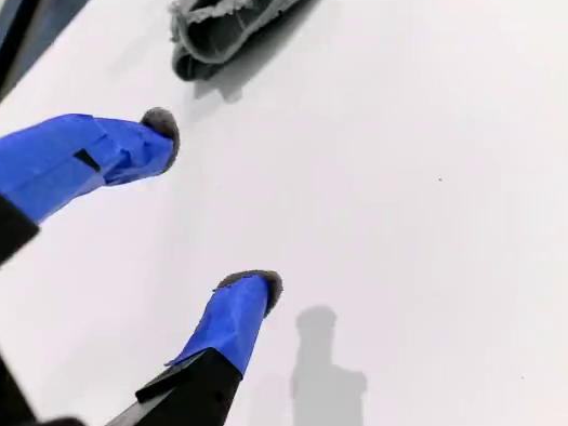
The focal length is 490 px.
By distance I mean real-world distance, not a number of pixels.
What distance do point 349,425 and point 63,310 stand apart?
0.226m

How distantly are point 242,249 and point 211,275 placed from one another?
0.022 meters

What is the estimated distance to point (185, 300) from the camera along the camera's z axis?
239mm

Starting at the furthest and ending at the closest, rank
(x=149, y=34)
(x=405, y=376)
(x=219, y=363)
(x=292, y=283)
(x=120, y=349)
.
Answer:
(x=149, y=34), (x=120, y=349), (x=292, y=283), (x=405, y=376), (x=219, y=363)

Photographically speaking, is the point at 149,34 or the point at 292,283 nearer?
the point at 292,283

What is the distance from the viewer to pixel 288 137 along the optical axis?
23.2 centimetres

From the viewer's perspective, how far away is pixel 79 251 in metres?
0.333

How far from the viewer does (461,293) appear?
0.148m

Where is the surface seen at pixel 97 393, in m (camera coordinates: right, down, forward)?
(-0.096, 0.093, 0.253)

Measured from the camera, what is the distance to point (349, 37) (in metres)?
0.225

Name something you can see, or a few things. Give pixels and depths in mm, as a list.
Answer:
- stacked folds [240,11]: 252 mm

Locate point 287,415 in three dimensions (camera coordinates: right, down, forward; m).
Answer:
(0.001, 0.072, 0.173)

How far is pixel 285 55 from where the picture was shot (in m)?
0.256

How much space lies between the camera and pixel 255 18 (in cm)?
25.0

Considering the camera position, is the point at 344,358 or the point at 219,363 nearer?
the point at 219,363

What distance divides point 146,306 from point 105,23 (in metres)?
0.327

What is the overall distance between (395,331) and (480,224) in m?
0.044

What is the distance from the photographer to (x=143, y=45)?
393mm
